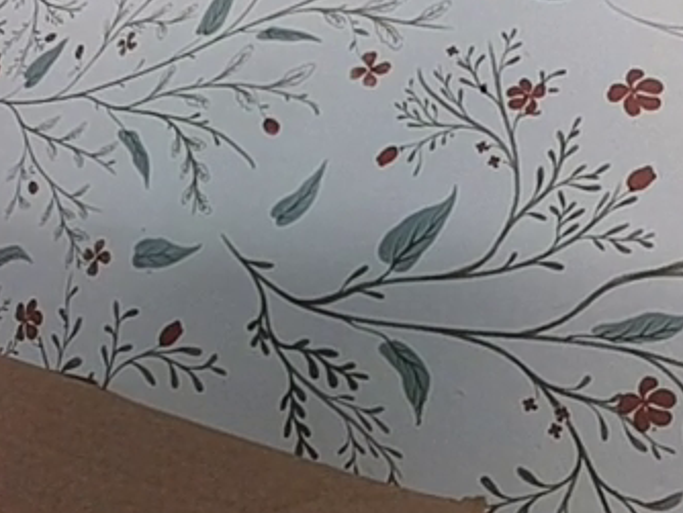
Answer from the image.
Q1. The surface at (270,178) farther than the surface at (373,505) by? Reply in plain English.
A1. The surface at (270,178) is 14 cm farther back.

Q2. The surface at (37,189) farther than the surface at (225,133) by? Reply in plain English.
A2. The surface at (37,189) is 4 cm farther back.

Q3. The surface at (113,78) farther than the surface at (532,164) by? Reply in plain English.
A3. The surface at (113,78) is 9 cm farther back.

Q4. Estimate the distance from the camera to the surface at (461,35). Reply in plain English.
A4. I'd say 23 cm.

